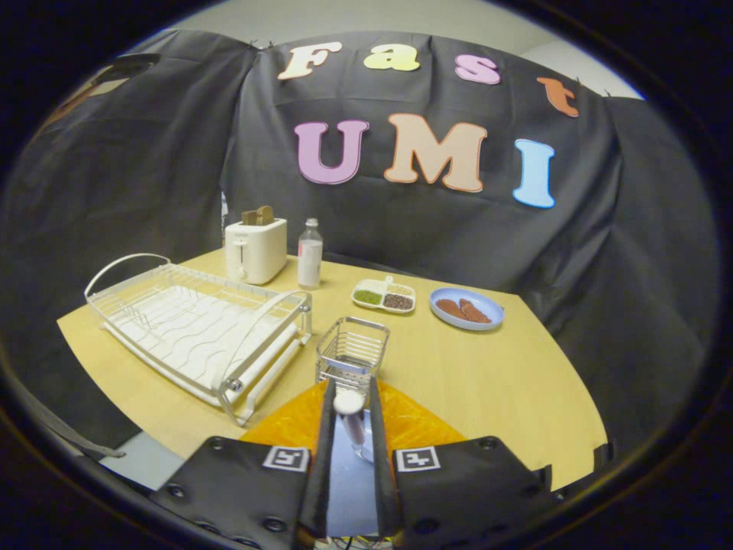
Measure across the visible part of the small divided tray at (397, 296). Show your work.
Actual size ≈ 16.4 cm
Opposite edges: (354, 287), (416, 299)
Size in pixels = √((416 − 354)² + (299 − 287)²) = 63 px
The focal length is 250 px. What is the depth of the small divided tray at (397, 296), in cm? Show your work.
Distance = focal length × actual size / size in pixels = 250 × 16.4 / 63 = 65.1 cm
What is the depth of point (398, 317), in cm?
56.1
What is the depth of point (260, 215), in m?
0.646
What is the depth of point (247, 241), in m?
0.581
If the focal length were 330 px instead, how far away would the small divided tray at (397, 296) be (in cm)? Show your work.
Distance = focal length × actual size / size in pixels = 330 × 16.4 / 63 = 85.9 cm
